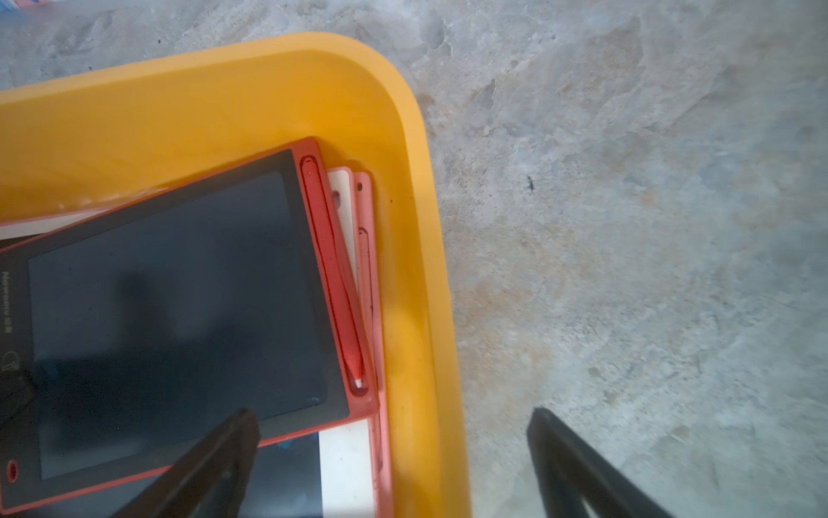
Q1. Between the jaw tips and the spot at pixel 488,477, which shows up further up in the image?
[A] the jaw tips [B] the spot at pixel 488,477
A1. A

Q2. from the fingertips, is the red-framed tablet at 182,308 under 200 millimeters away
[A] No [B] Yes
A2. B

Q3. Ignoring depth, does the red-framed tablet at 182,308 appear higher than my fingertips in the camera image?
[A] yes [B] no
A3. A

